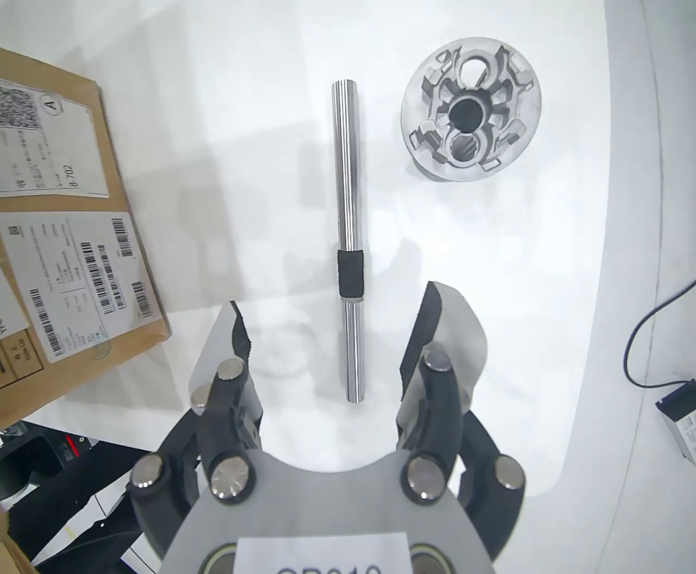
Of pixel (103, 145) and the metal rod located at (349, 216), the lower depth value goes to the metal rod located at (349, 216).
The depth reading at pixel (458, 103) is 0.115 meters.
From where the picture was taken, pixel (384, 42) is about 0.154 meters away.
